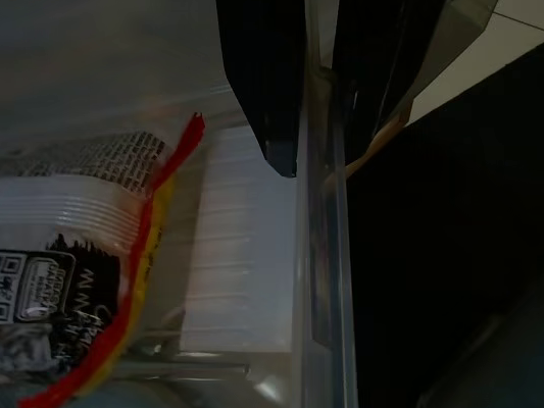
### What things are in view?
A printed plastic packet, a white ridged object, a clear plastic bin and black gripper fingers are in view.

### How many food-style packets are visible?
Just one.

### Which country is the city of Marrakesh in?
Morocco.

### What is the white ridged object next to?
It is next to the clear wall of the plastic bin, to the right of the printed packet.

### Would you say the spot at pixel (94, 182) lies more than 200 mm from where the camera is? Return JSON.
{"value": false}

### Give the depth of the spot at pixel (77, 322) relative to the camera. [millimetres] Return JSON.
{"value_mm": 106}

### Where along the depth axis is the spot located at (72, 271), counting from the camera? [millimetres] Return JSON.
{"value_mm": 105}

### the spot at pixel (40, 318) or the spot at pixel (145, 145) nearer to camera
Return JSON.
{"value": "spot at pixel (40, 318)"}

